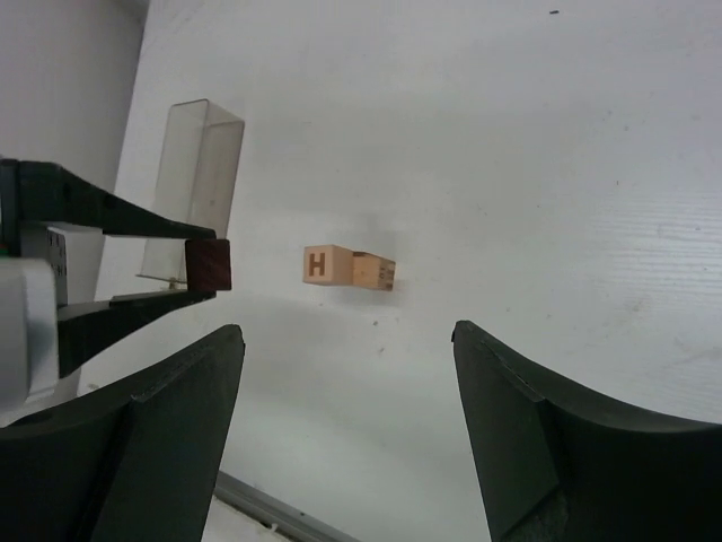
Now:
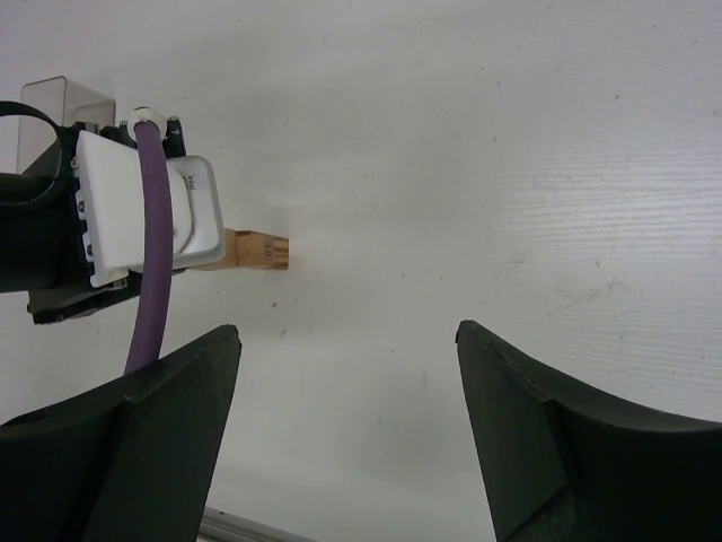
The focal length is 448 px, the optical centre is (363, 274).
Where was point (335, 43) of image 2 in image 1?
[458, 79]
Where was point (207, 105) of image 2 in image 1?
[328, 130]
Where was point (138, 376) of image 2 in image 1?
on the gripper
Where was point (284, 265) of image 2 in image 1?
[389, 287]
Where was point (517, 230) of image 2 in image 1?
[634, 277]
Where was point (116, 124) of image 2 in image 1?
[242, 143]
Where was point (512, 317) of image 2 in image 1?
[622, 365]
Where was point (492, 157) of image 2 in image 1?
[613, 201]
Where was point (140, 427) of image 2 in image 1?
on the gripper
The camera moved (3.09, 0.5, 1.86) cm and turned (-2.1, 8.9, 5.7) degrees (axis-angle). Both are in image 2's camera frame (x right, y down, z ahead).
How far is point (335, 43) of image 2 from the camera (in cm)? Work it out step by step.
In image 1: (458, 79)
Lens distortion: small
With the camera's turn undone = (458, 79) rotated by (2.1, -8.9, -5.7) degrees = (368, 58)
Shift in x = 368 - 335 = 33 px
Pixels from centre = 368 - 363 = 5 px
Depth = (focal length * move right - pixels from centre * move ahead) / shift = (448 * 3.09 - 5 * 1.86) / 33 = (1384.32 - 9.3) / 33 = 1375.02 / 33 = 41.7 cm
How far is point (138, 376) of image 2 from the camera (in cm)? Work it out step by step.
In image 1: it moves with the camera, so can't triangulate
Depth by eye ≈ 9.8 cm
